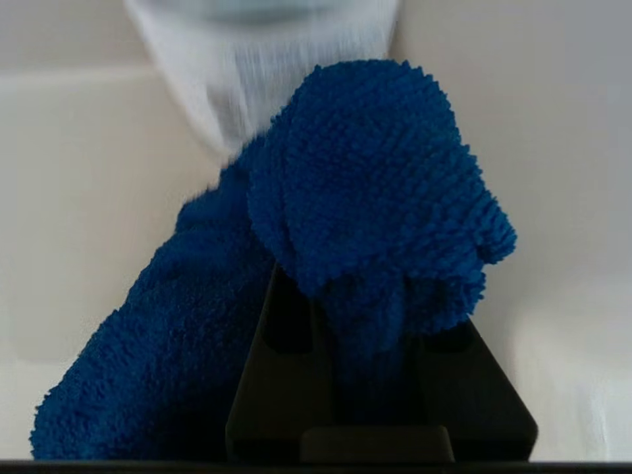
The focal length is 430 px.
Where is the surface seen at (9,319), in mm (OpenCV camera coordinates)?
(-122, 33, 167)

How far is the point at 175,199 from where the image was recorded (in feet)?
0.581

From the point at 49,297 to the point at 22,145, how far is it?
0.224 feet

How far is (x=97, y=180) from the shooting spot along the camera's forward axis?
0.179 metres

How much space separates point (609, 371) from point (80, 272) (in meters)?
0.249

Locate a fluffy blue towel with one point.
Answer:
(365,184)

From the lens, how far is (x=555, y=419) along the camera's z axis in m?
0.200

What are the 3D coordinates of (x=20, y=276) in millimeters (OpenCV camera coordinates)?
(-120, 16, 171)

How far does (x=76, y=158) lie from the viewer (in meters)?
0.181

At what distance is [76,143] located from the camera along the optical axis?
18.2 cm

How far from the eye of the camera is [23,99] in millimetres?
183

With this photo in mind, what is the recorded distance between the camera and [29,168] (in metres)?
0.180

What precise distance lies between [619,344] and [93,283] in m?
0.247

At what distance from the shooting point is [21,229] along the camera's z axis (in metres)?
0.175

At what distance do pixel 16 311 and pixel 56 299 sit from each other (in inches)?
0.63
